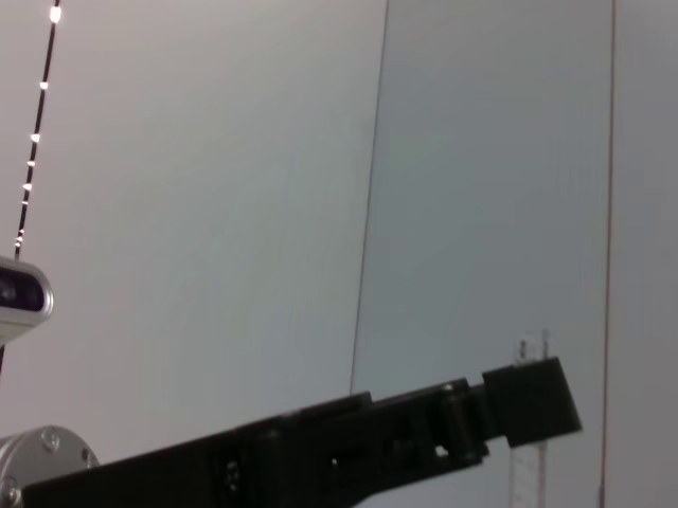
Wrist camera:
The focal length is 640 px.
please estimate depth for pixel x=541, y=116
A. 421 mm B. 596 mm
B
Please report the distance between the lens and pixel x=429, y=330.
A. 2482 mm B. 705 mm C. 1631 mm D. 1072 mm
B
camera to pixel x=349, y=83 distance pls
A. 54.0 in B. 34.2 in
B
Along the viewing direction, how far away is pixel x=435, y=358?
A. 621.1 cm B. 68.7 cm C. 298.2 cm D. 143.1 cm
B
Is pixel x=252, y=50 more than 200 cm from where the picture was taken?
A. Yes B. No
B
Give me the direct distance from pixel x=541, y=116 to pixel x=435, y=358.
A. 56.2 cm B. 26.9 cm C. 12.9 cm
B
